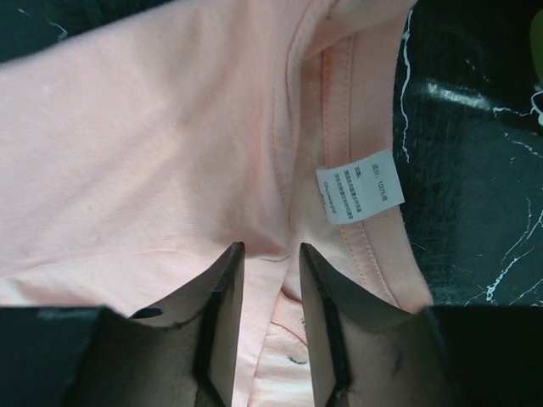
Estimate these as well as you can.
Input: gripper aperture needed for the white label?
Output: About 32mm
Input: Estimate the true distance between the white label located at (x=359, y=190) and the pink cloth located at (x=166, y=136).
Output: About 84mm
